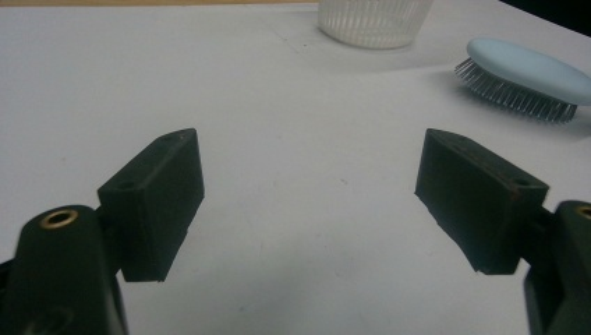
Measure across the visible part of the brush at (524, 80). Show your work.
Physical size ≈ 5.6 cm
Edge pixels: (514, 109), (536, 52)
Size in the image = √((536 − 514)² + (109 − 52)²) = 61 px
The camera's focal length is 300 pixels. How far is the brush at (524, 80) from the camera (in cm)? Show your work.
Depth = focal length × physical size / size in the image = 300 × 5.6 / 61 = 27.5 cm
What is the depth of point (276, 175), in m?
0.178
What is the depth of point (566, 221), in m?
0.064
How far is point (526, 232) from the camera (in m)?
0.072
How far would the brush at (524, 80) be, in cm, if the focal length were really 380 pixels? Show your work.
Depth = focal length × physical size / size in the image = 380 × 5.6 / 61 = 34.9 cm
